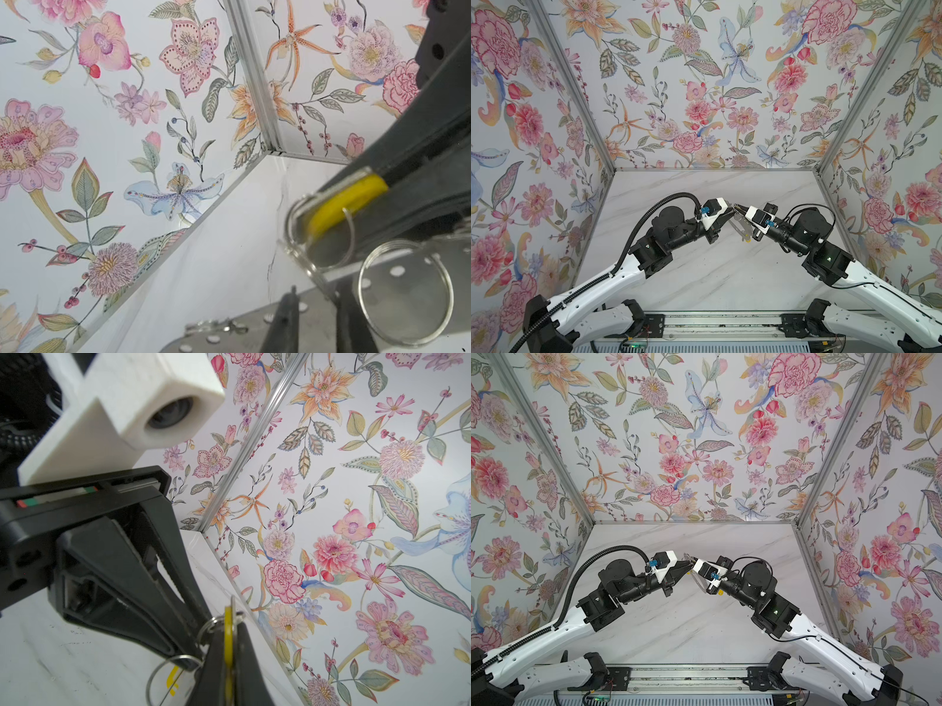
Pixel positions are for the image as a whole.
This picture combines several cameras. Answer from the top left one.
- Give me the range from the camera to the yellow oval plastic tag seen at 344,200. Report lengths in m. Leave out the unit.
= 0.078
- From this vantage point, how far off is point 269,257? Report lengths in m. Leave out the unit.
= 0.627
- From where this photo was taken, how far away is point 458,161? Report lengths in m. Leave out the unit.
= 0.071
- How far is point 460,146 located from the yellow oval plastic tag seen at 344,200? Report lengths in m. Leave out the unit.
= 0.032
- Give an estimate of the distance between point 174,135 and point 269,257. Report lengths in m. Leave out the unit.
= 0.327
